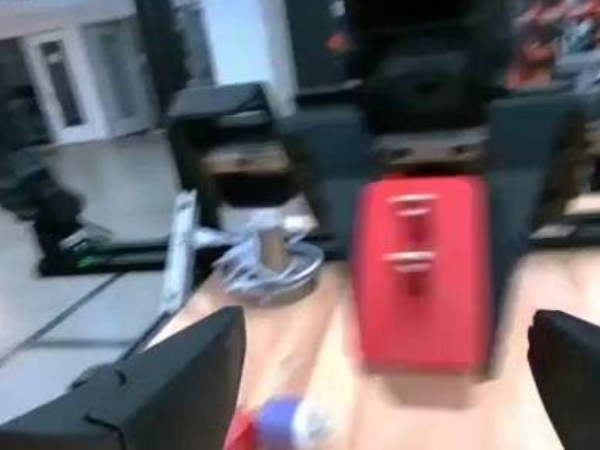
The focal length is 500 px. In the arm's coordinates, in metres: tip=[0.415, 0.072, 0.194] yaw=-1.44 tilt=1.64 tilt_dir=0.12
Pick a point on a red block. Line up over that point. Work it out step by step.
Red block: pixel (419, 275)
Spot straight below the gripper: (384, 326)
Offset right in the image ≈ 0.008 m
Offset up in the image ≈ 0.003 m
Image right, in the arm's axes = (cos(yaw), sin(yaw)) = (cos(-1.44), sin(-1.44)) = (0.130, -0.991)
Image up, in the arm's axes = (-sin(yaw), cos(yaw)) = (0.991, 0.130)
Move = offset right × image right + offset up × image up = 0.008 × (0.130, -0.991) + 0.003 × (0.991, 0.130) = (0.004, -0.008) m
Goal = tip + move = (0.415, 0.072) + (0.004, -0.008) = (0.419, 0.064) m
Length of the move = √(0.004² + (-0.008)²) = 0.009 m
Already lined up (within 0.02 m)? 0.009 < 0.02, so yes
